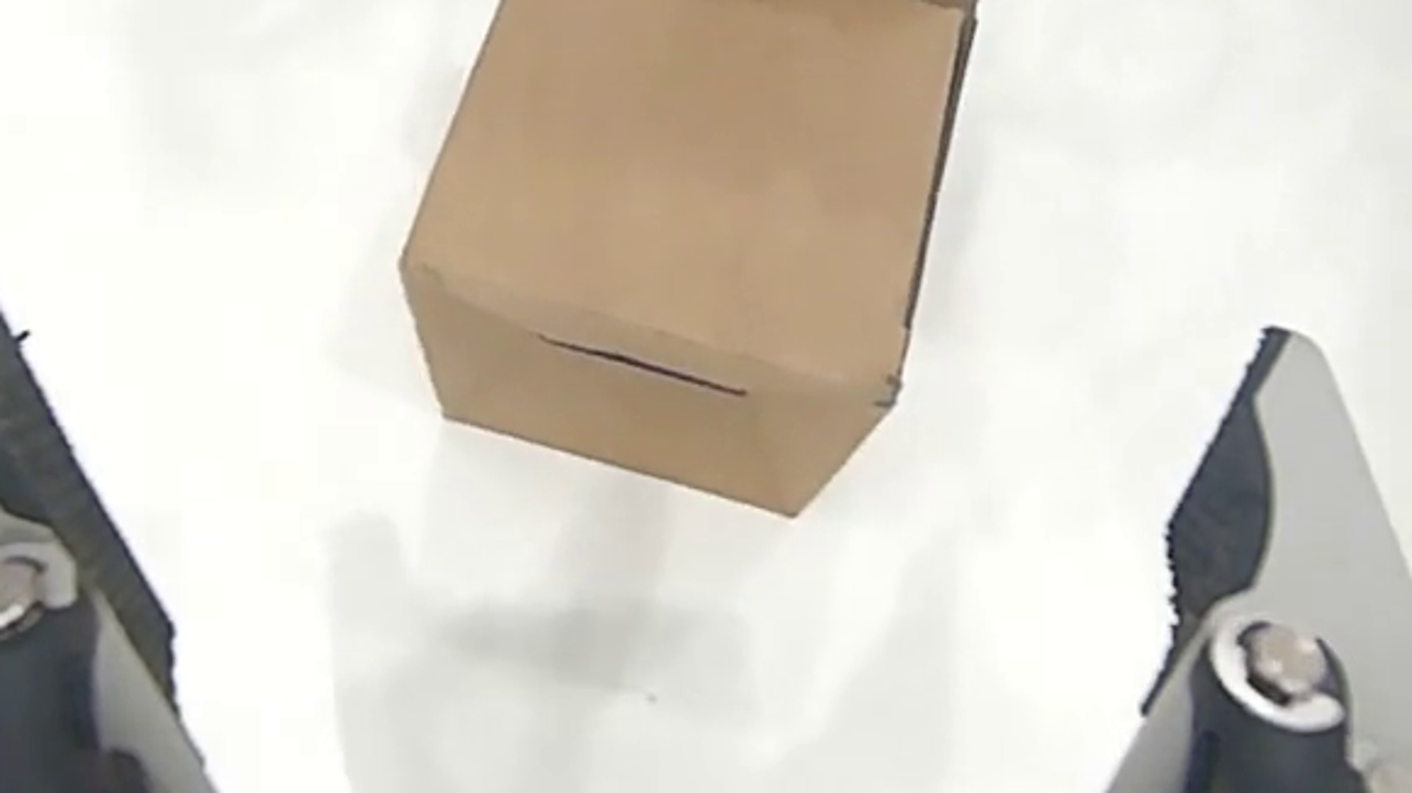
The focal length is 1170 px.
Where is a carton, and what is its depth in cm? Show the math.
Pixel: (709, 161)
Edges: (468, 81), (933, 216)
Span in the image = √((933 − 468)² + (216 − 81)²) = 484 px
Real span ≈ 8.0 cm
Distance = focal length × real span / span in the image = 1170 × 8.0 / 484 = 19.3 cm
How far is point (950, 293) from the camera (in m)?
0.279
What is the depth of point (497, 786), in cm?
22.6
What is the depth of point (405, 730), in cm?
22.8
